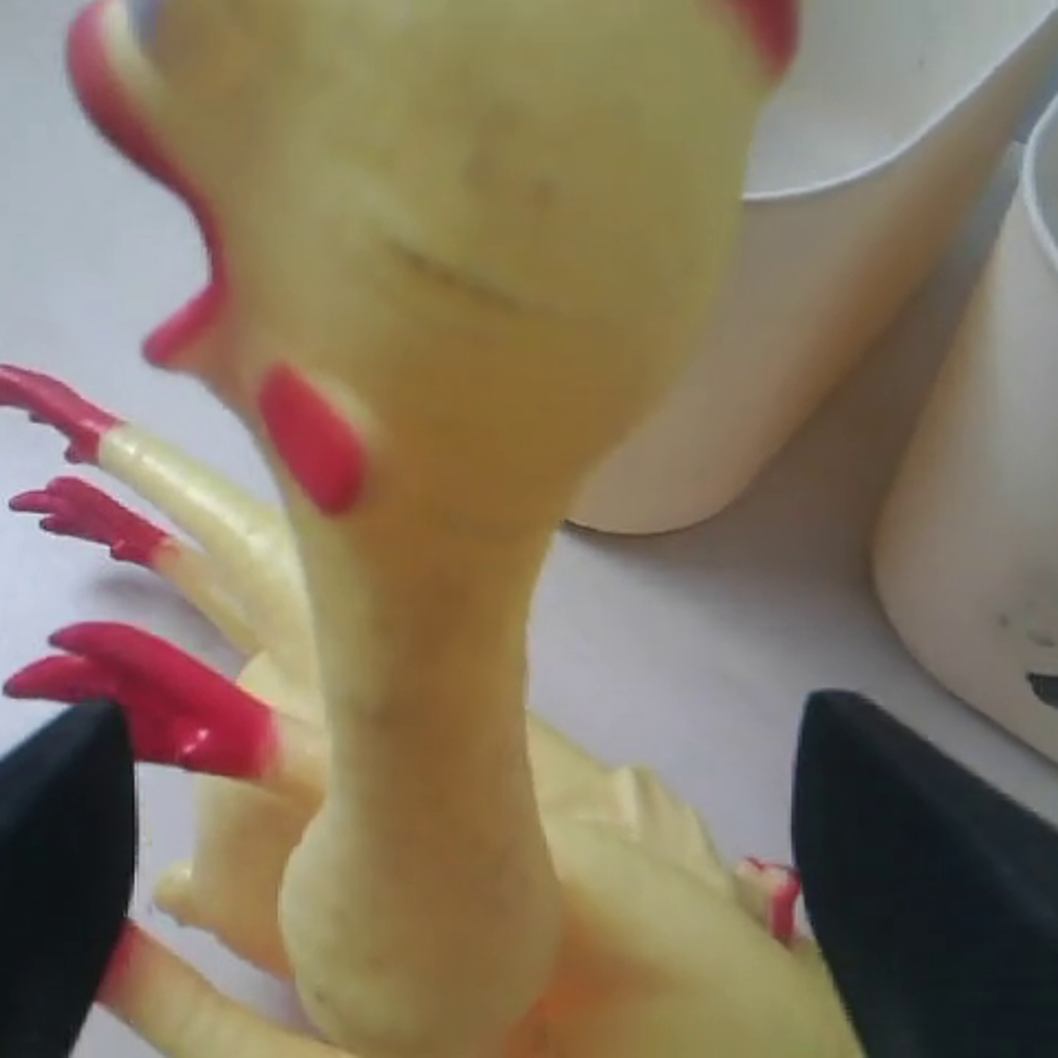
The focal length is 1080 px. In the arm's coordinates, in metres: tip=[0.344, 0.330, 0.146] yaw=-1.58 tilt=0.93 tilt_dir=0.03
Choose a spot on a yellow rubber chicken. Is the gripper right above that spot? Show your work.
Yellow rubber chicken: at (466, 208)
Spot straight below the gripper: (460, 774)
Error right in the picture ~ 0.002 m
Error up in the picture ~ 0.020 m
Picture right, in the arm's axes = (cos(yaw), sin(yaw)) = (cos(-1.58), sin(-1.58)) = (-0.009, -1.000)
Picture up, in the arm's axes = (-sin(yaw), cos(yaw)) = (1.000, -0.009)
Move = error right * picture right + error up * picture up = 0.002 * (-0.009, -1.000) + 0.020 * (1.000, -0.009) = (0.020, -0.002) m
New position = tip + move = (0.344, 0.330) + (0.020, -0.002) = (0.364, 0.328) m
Distance to move = sqrt(0.020**2 + (-0.002)**2) = 0.02010 m
Lined up (within 0.02 m)? 0.02010 >= 0.02, so no
